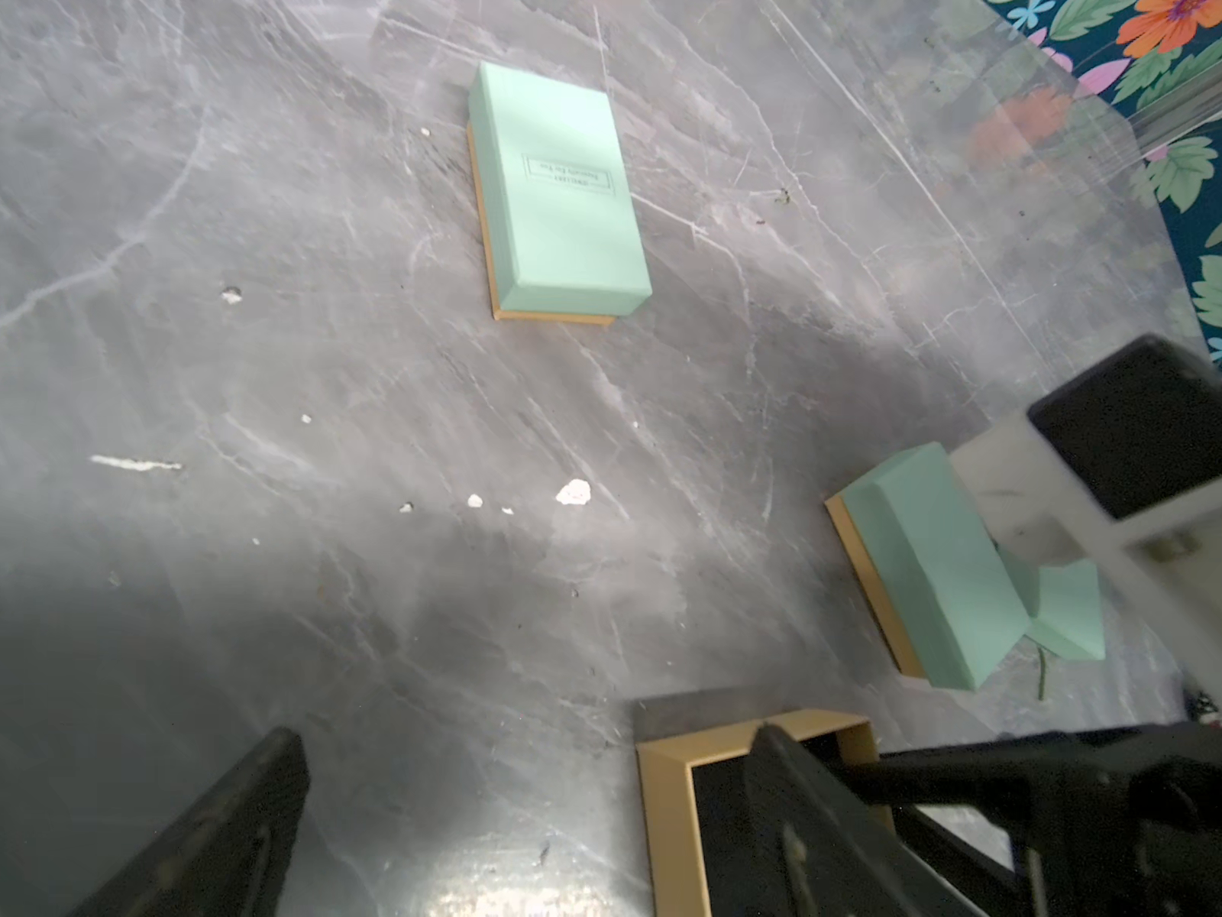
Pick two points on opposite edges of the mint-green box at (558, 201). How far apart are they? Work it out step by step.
Physical size ≈ 8.0 cm
Edges: (540, 76), (576, 314)
Apparent size = √((576 - 540)² + (314 - 76)²) = 241 px
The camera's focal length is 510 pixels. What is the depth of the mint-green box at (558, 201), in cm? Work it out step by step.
Distance = focal length · physical size / apparent size = 510 · 8.0 / 241 = 16.9 cm
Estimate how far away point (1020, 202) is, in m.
0.38
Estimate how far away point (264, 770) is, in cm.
7.8
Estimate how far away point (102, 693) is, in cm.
11.7
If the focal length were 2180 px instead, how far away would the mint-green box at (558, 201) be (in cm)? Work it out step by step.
Distance = focal length · physical size / apparent size = 2180 · 8.0 / 241 = 72.4 cm
